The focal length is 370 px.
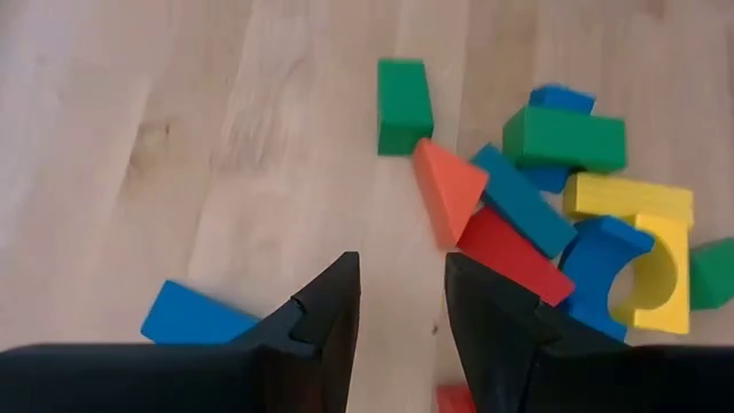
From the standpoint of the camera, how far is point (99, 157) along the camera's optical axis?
0.680 ft

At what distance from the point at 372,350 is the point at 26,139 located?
0.225 meters

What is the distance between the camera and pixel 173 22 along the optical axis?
0.229 m

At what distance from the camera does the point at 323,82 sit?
9.02 inches

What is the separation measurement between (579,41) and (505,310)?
9.98 inches

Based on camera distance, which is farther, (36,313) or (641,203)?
(641,203)

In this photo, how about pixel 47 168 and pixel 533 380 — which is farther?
pixel 47 168

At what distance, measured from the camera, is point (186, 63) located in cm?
22.4

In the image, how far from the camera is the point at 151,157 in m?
0.210

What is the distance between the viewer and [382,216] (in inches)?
8.42

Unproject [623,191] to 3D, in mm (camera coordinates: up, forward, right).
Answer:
(11, 213, 146)

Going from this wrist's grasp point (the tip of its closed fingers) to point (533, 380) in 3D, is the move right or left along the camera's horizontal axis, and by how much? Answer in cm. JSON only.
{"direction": "right", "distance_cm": 1.7}

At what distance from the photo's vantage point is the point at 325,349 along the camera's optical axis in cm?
6.3

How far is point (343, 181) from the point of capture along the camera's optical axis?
0.711 feet

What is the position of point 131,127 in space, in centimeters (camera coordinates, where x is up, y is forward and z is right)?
(4.8, 21.3, -13.8)

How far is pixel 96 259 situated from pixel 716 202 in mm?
369

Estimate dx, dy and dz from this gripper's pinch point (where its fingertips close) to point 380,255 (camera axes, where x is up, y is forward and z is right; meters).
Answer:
(-0.006, 0.100, -0.004)

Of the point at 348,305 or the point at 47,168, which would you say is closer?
the point at 348,305

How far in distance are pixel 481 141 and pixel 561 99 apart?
1.97 inches

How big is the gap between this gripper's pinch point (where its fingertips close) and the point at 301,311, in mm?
46

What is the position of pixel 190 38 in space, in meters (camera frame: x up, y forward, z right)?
(0.106, 0.228, -0.111)

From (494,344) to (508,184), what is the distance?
5.91 inches

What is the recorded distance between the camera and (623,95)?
0.803 ft

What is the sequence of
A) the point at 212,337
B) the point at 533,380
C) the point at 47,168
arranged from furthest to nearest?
the point at 47,168 > the point at 212,337 > the point at 533,380

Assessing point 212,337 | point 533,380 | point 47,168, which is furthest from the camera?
point 47,168

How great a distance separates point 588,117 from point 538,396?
0.631 feet

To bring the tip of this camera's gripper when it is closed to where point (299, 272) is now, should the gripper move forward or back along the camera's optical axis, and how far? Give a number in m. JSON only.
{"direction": "forward", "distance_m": 0.094}
